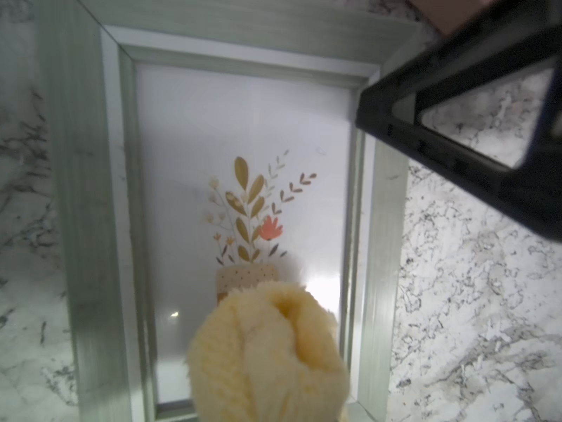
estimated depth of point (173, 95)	104 mm.
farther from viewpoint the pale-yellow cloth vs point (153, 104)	Point (153, 104).
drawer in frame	False.
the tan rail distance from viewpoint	Not found.
